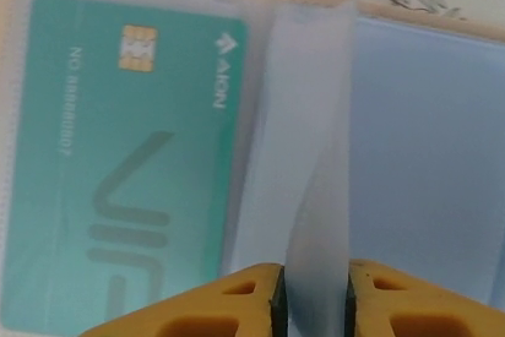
**Question:** If you were aiming the camera, would you swing it left or right to put the card holder at (445, 150) dead centre?
**Answer:** Right

**Question:** For someone standing in front of the camera and facing it, is the card holder at (445, 150) to their right or left?
**Answer:** Left

